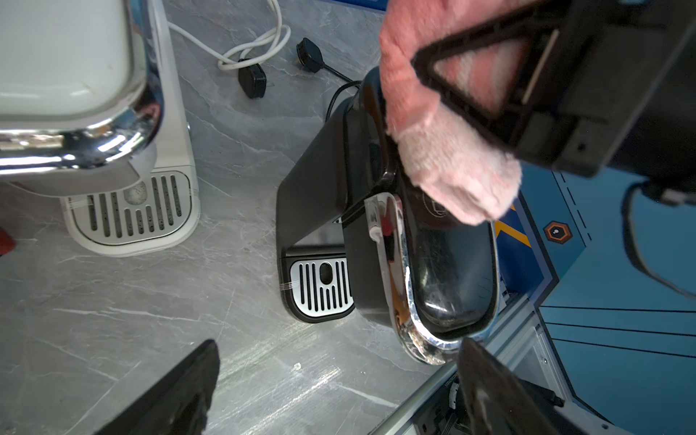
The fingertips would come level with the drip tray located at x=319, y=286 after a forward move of 194 mm.
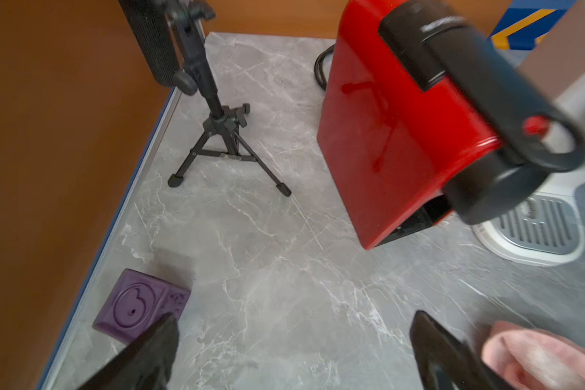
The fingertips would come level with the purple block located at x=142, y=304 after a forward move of 95 mm.
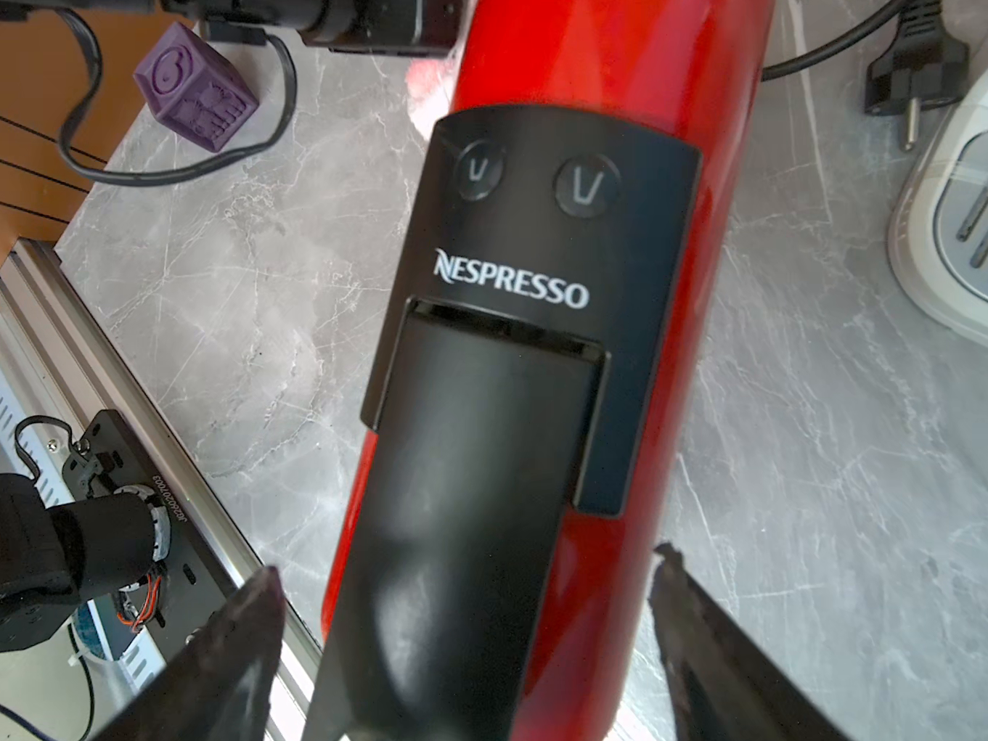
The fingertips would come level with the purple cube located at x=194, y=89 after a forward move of 332 mm.
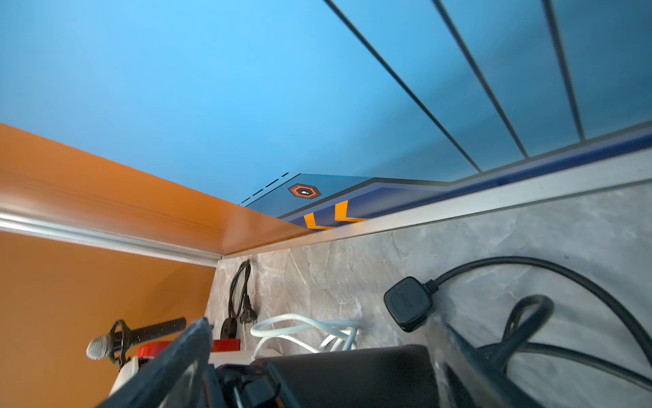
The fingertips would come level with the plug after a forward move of 111 mm.
